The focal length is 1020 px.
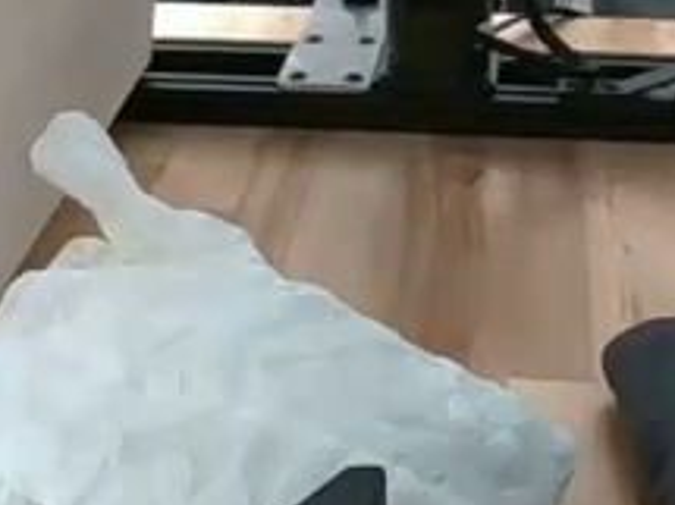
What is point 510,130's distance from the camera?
535 millimetres

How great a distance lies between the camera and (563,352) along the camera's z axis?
0.381m

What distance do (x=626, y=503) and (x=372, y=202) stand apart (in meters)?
0.211

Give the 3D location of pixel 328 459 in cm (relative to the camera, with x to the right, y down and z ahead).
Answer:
(-0.2, 4.6, 22.3)

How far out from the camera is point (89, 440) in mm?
231

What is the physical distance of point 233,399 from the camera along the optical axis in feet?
0.746

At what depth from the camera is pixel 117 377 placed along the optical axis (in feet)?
0.783

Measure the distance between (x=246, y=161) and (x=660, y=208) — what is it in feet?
0.672

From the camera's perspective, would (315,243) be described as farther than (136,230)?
Yes

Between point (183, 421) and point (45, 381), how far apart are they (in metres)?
0.039

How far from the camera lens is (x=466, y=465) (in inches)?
9.53

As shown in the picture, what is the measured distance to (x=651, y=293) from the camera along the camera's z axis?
41.2cm

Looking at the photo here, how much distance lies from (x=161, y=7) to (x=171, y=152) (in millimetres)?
155

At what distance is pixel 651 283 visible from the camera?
16.46 inches

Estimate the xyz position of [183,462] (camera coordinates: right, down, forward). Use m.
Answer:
(-0.033, 0.046, 0.222)

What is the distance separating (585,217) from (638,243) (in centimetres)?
3.0

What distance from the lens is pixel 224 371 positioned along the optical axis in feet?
0.761

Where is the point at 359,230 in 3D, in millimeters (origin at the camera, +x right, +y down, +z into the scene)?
(11, -9, 463)

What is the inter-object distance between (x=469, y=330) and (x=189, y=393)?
7.28 inches
